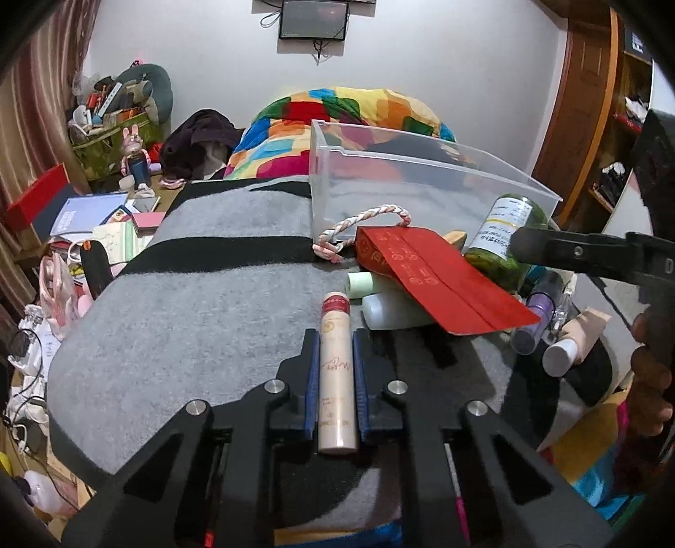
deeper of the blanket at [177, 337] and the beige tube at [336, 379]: the blanket
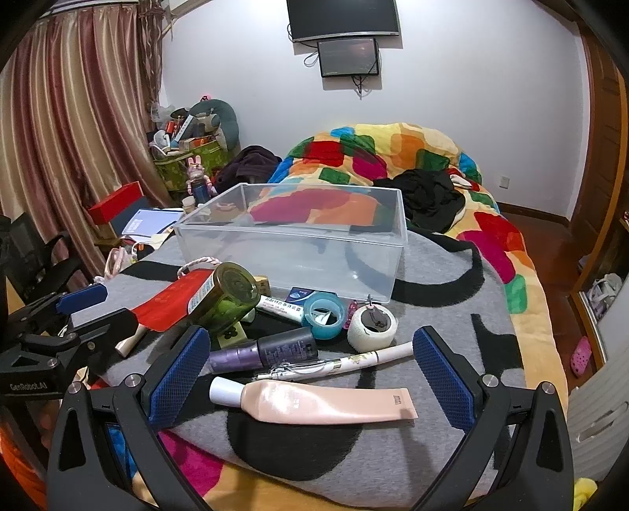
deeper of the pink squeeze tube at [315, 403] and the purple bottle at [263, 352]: the purple bottle
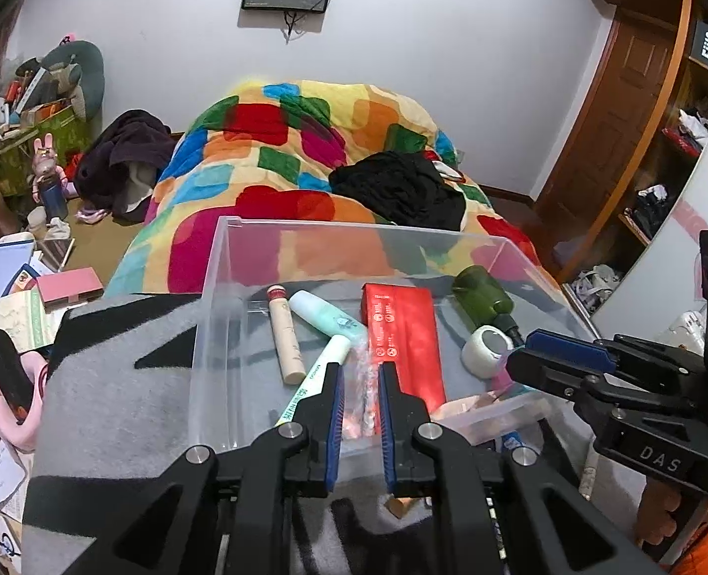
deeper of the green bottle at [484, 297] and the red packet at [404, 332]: the green bottle
